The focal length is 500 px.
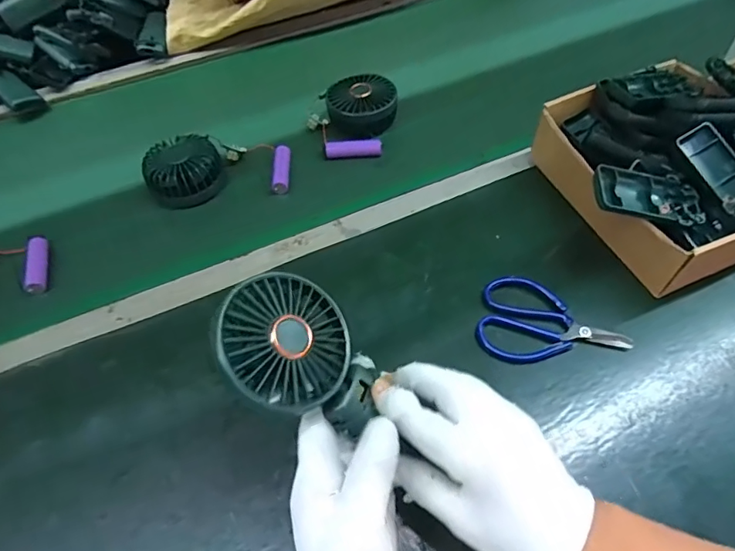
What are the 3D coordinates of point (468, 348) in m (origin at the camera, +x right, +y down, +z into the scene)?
(0.088, 0.064, 0.434)

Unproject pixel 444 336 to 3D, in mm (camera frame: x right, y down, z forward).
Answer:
(68, 54, 440)

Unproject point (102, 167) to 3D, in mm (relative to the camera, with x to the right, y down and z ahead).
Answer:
(-399, -164, 757)

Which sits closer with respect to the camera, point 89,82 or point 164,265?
point 164,265

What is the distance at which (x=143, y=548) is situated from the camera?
0.361 meters

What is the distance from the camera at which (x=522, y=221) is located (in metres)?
0.517

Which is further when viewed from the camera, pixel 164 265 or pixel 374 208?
pixel 164 265

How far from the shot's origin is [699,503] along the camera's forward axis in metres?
0.357

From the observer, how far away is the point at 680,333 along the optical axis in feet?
1.405

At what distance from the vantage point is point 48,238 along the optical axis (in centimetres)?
55.0

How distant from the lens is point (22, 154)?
700 mm

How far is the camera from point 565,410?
1.311 ft

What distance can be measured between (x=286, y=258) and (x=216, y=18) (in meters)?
0.466

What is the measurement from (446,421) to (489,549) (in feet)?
0.248

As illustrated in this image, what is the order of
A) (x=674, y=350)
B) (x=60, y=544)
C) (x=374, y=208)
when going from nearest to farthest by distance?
(x=60, y=544) < (x=674, y=350) < (x=374, y=208)

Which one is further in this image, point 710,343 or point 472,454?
point 710,343

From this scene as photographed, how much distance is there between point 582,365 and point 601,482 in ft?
0.305

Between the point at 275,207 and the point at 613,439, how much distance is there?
45.3cm

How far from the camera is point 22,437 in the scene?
41.5 centimetres

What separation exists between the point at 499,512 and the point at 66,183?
2.421ft

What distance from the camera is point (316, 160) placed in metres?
0.637

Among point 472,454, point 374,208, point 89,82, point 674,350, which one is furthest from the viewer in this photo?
point 89,82

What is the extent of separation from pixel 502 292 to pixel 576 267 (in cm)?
8.7
